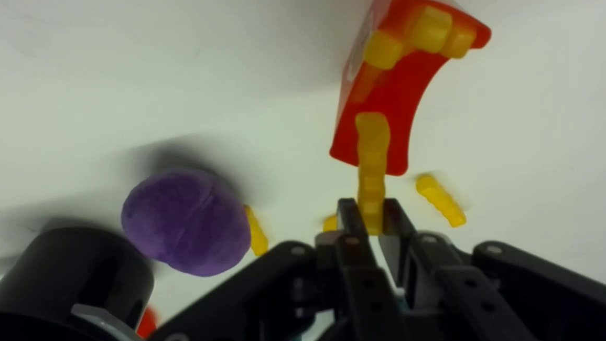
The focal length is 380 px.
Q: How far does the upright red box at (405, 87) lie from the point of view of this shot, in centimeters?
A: 17.7 cm
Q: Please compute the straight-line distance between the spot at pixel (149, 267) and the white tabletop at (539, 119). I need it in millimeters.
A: 337 mm
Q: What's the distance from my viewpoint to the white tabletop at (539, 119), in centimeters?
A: 24.5 cm
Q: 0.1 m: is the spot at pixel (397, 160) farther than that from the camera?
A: yes
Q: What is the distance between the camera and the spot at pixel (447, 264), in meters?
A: 0.110 m
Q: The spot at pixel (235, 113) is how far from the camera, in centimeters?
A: 24.6 cm
